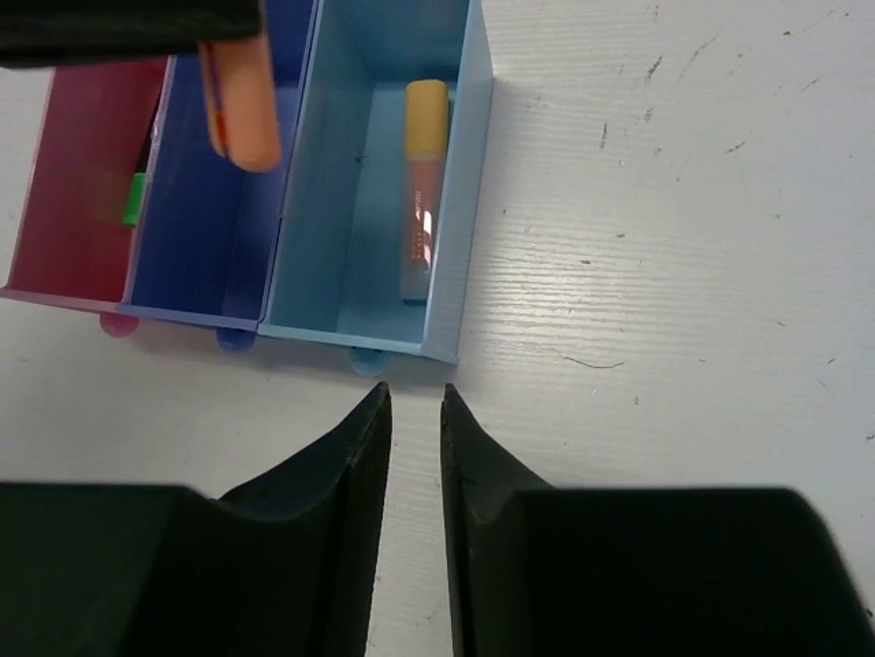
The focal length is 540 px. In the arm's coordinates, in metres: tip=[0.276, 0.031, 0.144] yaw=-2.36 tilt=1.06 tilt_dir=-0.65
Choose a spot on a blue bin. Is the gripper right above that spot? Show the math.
Blue bin: pixel (201, 260)
Where the gripper would land: (484, 409)
Gap right in the picture: about -0.152 m
Gap up in the picture: about 0.079 m
Picture right, in the arm's axes = (cos(yaw), sin(yaw)) = (cos(-2.36), sin(-2.36)) = (-0.710, -0.704)
Picture up, in the arm's axes = (-sin(yaw), cos(yaw)) = (0.704, -0.710)
Move = gap right * picture right + gap up * picture up = -0.152 * (-0.710, -0.704) + 0.079 * (0.704, -0.710) = (0.164, 0.051) m
Goal = tip + move = (0.276, 0.031) + (0.164, 0.051) = (0.440, 0.082) m
Distance to move = sqrt(0.164^2 + 0.051^2) = 0.172 m
Lined up (within 0.02 m)? 0.172 >= 0.02, so no
